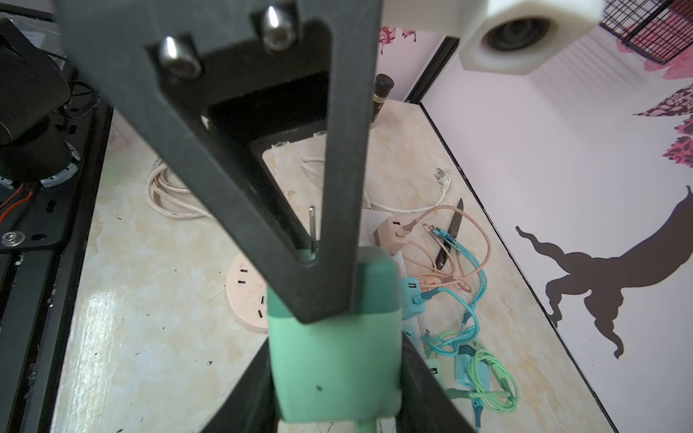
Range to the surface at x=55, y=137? 271 millimetres
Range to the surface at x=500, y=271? 496 millimetres
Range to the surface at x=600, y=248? 443 millimetres
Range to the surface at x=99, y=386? 223 millimetres
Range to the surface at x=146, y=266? 283 millimetres
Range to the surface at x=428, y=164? 595 millimetres
